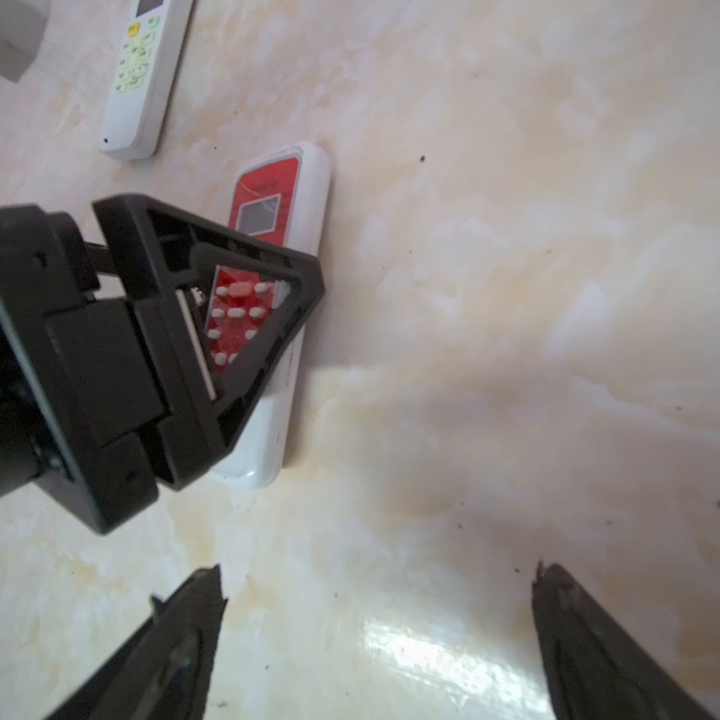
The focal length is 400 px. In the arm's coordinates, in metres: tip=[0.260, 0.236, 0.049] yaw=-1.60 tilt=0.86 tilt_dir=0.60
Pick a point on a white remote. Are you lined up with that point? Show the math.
White remote: at (157, 23)
Going straight down, the gripper lands at: (441, 552)
Offset right in the image ≈ -0.171 m
Offset up in the image ≈ 0.275 m
Image right, in the arm's axes = (cos(yaw), sin(yaw)) = (cos(-1.60), sin(-1.60)) = (-0.029, -1.000)
Image up, in the arm's axes = (-sin(yaw), cos(yaw)) = (1.000, -0.029)
Move = offset right · image right + offset up · image up = -0.171 · (-0.029, -1.000) + 0.275 · (1.000, -0.029) = (0.280, 0.163) m
New position = tip + move = (0.260, 0.236) + (0.280, 0.163) = (0.540, 0.399) m
Distance to move = √(0.280² + 0.163²) = 0.324 m
Lined up (within 0.02 m)? 0.324 ≥ 0.02, so no
